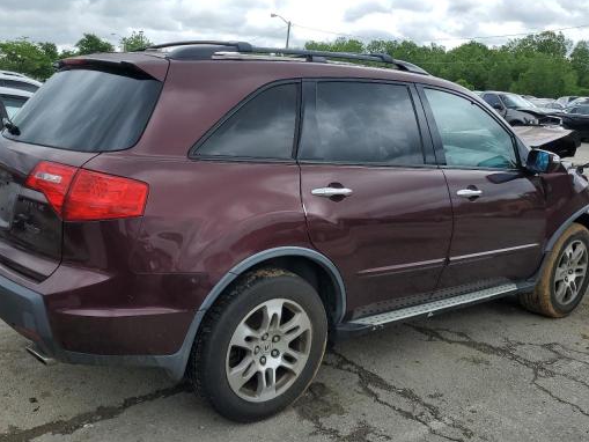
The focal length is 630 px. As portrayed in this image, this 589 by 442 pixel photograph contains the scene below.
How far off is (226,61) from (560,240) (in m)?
2.91

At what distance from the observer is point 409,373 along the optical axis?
12.4 feet

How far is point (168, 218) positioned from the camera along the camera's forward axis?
266cm

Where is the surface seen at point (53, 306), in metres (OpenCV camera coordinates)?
(-1.01, 0.36, 2.62)

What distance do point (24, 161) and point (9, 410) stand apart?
124 centimetres

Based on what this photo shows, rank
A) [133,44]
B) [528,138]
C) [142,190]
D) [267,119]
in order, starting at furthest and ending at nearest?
[133,44], [528,138], [267,119], [142,190]

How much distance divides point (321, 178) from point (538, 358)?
2063mm

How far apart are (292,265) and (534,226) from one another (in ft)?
6.72

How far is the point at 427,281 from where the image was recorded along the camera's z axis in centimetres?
378

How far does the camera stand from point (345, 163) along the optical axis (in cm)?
332

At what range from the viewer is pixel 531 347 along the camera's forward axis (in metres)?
4.31

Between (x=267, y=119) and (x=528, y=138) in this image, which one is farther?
(x=528, y=138)

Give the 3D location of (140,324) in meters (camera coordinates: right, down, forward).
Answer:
(-0.66, 0.44, 2.67)

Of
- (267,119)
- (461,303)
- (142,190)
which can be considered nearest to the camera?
(142,190)

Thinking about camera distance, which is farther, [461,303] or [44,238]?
[461,303]

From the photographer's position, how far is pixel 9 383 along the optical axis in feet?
11.0

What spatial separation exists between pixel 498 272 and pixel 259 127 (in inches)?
82.7

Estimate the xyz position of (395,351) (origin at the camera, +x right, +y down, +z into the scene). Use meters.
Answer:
(0.65, 0.84, 4.08)

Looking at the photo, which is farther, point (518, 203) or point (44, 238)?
point (518, 203)

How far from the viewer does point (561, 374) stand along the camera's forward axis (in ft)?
12.8

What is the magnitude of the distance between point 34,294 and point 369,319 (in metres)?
1.75

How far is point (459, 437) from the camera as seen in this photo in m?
3.10

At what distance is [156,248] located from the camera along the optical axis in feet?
8.68
